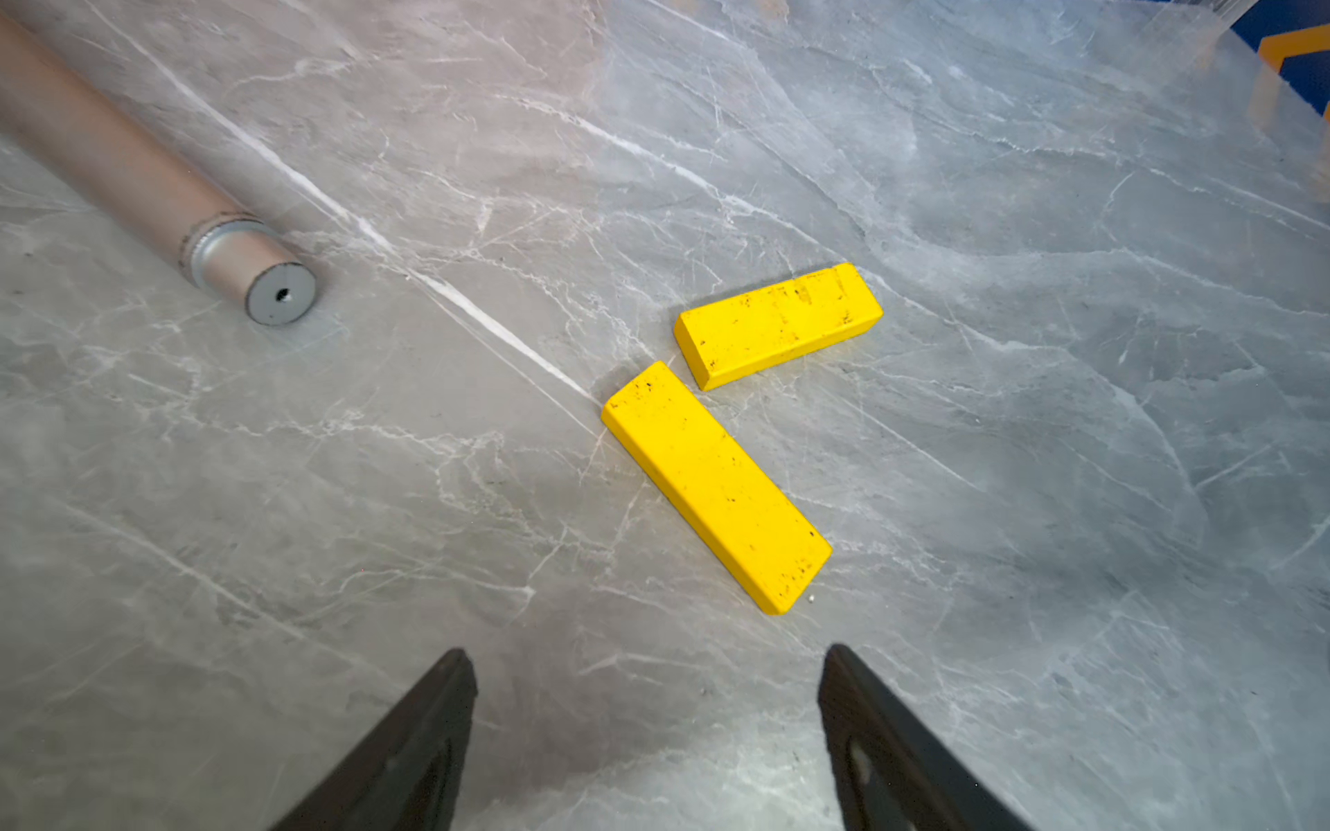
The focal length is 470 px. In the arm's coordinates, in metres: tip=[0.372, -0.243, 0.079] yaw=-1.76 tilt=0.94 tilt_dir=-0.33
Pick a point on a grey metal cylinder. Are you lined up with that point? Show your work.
Grey metal cylinder: at (201, 244)
Going straight down, the gripper lands at: (615, 663)
Error right in the image ~ -0.145 m
Error up in the image ~ 0.117 m
Image right, in the arm's axes = (cos(yaw), sin(yaw)) = (cos(-1.76), sin(-1.76)) = (-0.188, -0.982)
Image up, in the arm's axes = (-sin(yaw), cos(yaw)) = (0.982, -0.188)
Move = error right * image right + error up * image up = -0.145 * (-0.188, -0.982) + 0.117 * (0.982, -0.188) = (0.142, 0.120) m
New position = tip + move = (0.372, -0.243) + (0.142, 0.120) = (0.514, -0.123) m
Distance to move = sqrt(0.142**2 + 0.120**2) = 0.186 m
Lined up (within 0.02 m)? 0.186 >= 0.02, so no
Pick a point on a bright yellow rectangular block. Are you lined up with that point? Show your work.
Bright yellow rectangular block: at (755, 330)
Going straight down, the gripper lands at: (615, 663)
Error right in the image ~ 0.052 m
Error up in the image ~ 0.115 m
Image right, in the arm's axes = (cos(yaw), sin(yaw)) = (cos(-1.76), sin(-1.76)) = (-0.188, -0.982)
Image up, in the arm's axes = (-sin(yaw), cos(yaw)) = (0.982, -0.188)
Move = error right * image right + error up * image up = 0.052 * (-0.188, -0.982) + 0.115 * (0.982, -0.188) = (0.103, -0.073) m
New position = tip + move = (0.372, -0.243) + (0.103, -0.073) = (0.475, -0.316) m
Distance to move = sqrt(0.103**2 + (-0.073)**2) = 0.126 m
Lined up (within 0.02 m)? 0.126 >= 0.02, so no
